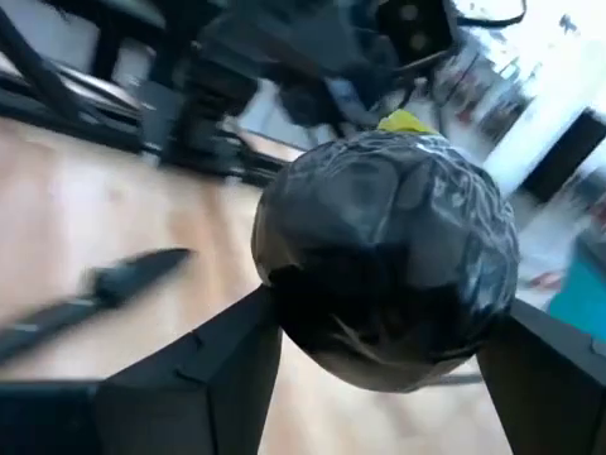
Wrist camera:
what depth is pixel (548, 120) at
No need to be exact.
Close to 464 cm.

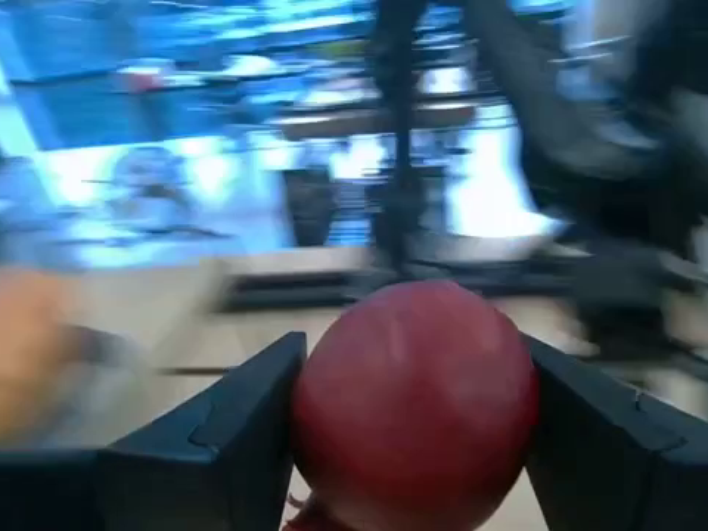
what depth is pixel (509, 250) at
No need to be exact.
Close to 68 cm.

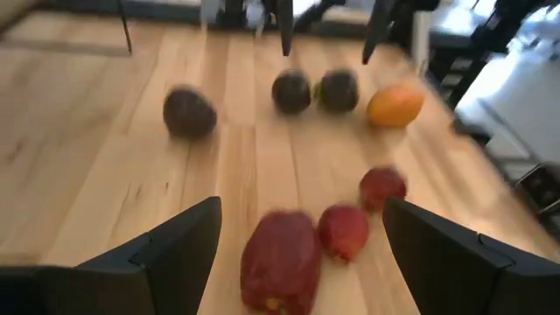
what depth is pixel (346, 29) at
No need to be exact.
Close to 61 cm.

